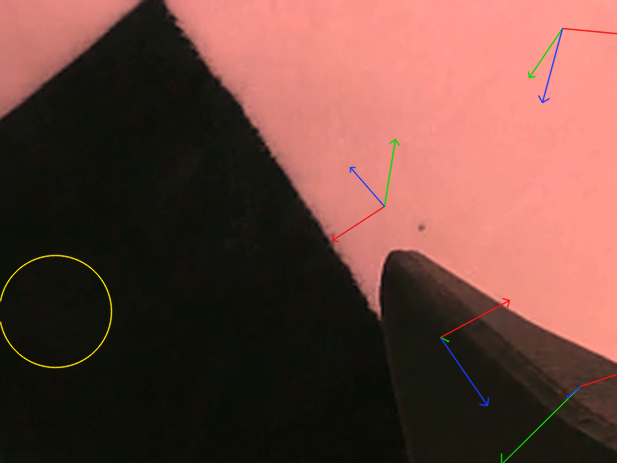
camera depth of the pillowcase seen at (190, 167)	7 inches
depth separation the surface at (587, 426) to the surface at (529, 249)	5 inches
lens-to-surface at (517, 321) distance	5 inches
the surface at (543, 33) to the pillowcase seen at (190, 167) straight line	3 inches
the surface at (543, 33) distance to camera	8 inches
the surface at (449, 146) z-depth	8 inches
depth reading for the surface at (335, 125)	7 inches
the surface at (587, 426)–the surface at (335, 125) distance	4 inches
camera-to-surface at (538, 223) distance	8 inches
